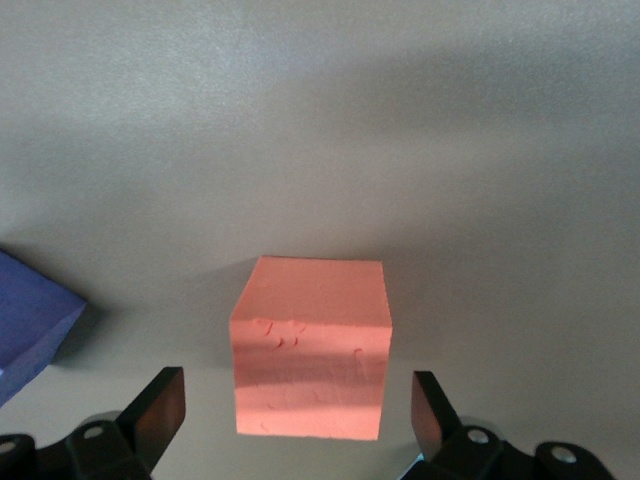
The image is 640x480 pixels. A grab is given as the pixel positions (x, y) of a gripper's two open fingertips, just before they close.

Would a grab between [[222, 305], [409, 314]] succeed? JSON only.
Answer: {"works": true}

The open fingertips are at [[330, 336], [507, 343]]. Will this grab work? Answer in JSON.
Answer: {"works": false, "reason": "finger_hits_object"}

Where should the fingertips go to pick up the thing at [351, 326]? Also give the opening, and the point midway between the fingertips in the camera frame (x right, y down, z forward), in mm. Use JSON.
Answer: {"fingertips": [[227, 335], [400, 343]], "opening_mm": 83, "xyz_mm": [-5, 45, 185]}

